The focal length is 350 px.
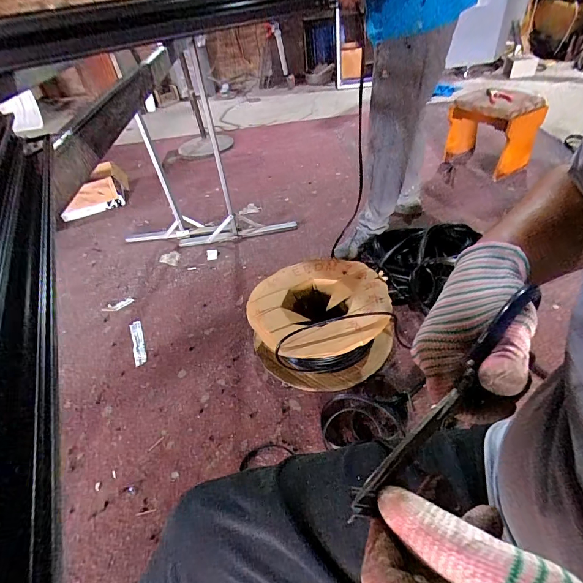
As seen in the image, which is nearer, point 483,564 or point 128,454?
point 483,564

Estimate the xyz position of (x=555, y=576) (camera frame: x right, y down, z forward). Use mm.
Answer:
(97, 105, 129)

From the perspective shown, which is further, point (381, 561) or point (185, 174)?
point (185, 174)

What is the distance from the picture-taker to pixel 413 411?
102.2cm

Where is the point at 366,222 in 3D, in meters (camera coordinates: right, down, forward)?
(0.333, -0.306, 1.561)

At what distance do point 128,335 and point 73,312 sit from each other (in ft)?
1.159

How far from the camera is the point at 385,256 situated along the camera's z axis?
1.393m

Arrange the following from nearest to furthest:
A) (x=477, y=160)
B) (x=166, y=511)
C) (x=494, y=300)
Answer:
(x=494, y=300) → (x=166, y=511) → (x=477, y=160)

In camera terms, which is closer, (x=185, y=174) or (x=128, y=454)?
(x=128, y=454)

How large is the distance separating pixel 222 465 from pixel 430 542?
0.927 m

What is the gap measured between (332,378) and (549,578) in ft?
3.321

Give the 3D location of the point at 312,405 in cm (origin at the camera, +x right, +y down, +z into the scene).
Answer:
(6.4, 34.4, 105.9)

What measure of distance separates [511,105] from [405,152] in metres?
0.964

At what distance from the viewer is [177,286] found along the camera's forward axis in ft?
5.257

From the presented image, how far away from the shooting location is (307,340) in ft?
3.359

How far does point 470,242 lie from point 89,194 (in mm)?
2187

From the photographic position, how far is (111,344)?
135.2cm

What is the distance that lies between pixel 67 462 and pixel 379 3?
1.560 m

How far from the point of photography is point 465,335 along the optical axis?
0.809 feet

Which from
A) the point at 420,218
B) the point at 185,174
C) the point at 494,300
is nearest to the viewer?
the point at 494,300

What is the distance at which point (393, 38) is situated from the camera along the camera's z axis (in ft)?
3.373

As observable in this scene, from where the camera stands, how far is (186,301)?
4.954 ft

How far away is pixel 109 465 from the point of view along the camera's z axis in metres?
0.998
